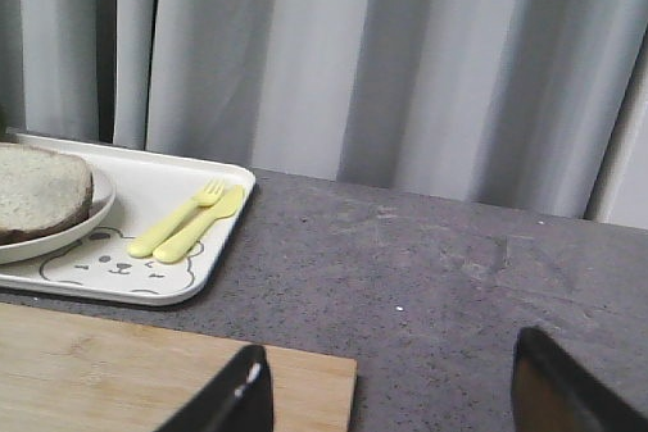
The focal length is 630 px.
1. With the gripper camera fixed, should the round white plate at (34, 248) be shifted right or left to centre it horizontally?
right
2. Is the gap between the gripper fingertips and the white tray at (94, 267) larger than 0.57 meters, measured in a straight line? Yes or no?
no
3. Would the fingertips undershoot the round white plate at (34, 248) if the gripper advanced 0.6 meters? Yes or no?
no
